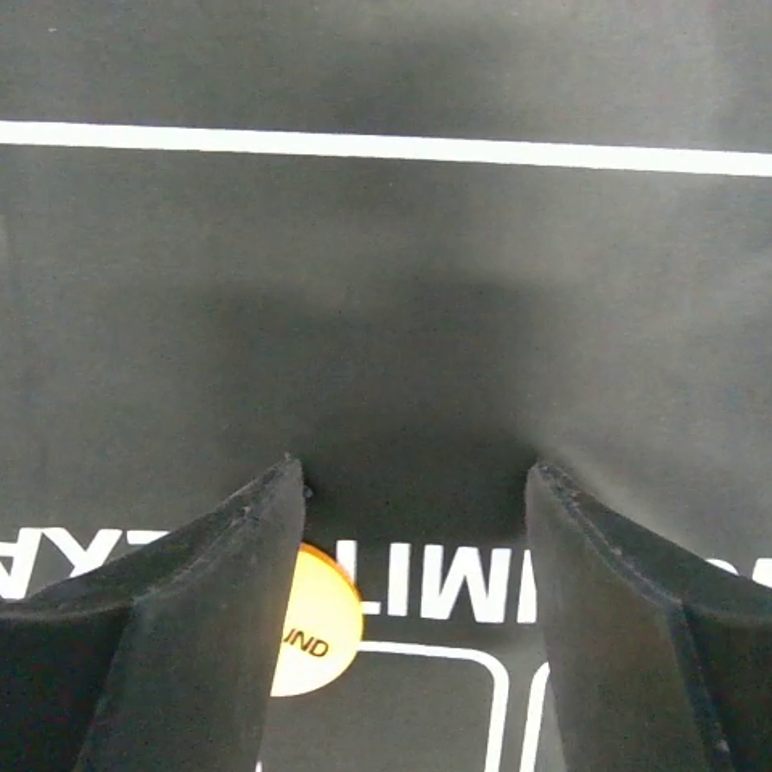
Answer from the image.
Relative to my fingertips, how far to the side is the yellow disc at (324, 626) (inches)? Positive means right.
-0.9
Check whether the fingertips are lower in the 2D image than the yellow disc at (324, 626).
no
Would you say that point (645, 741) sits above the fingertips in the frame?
no
